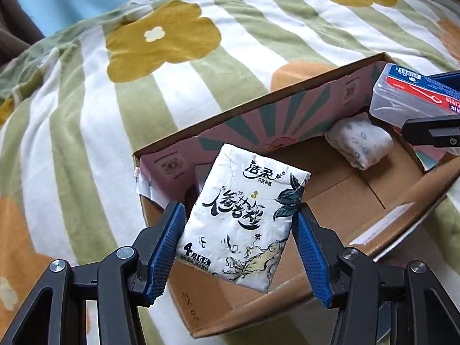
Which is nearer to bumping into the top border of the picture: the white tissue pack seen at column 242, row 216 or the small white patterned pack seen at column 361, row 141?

The small white patterned pack

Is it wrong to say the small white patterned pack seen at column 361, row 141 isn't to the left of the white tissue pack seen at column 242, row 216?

No

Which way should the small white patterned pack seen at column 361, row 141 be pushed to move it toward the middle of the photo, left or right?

Left

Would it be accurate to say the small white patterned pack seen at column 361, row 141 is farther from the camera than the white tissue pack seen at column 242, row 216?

Yes

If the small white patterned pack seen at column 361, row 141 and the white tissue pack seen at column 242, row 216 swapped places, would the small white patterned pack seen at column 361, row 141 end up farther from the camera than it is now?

No

